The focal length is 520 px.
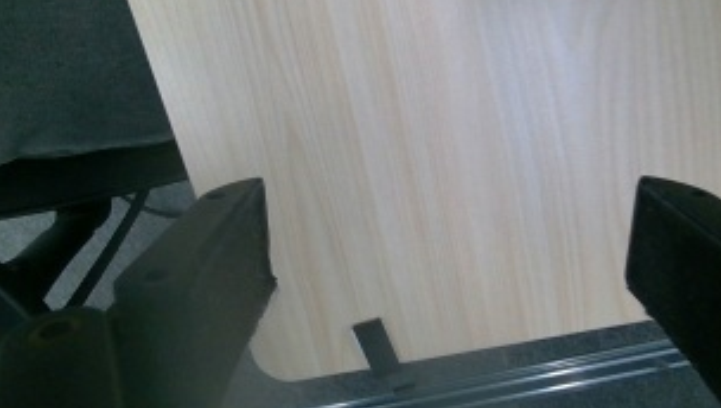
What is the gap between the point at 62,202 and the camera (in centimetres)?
50.8

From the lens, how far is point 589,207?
0.312 meters

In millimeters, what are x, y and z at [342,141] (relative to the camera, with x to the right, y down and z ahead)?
(-10, -38, 311)

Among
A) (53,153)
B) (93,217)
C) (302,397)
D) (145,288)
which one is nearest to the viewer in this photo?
(145,288)

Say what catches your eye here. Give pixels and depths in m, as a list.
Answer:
- table (473, 107): 0.297 m
- metal rail (473, 385): 1.196 m

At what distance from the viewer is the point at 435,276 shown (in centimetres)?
33.9

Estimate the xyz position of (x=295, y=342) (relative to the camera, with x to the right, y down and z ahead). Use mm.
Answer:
(-44, 95, 366)

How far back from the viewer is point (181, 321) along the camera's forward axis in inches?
2.79

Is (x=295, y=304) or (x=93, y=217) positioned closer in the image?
(x=295, y=304)

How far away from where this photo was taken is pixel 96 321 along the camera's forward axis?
0.069 m

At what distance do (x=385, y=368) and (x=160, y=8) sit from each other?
0.268m

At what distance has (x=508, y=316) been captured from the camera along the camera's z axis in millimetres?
345

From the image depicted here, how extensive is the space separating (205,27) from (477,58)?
0.156 metres

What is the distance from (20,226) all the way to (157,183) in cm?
84.7

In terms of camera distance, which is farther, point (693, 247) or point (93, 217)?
point (93, 217)

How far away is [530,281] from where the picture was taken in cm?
33.4

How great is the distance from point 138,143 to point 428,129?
0.260 m

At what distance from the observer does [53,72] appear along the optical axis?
39.5cm
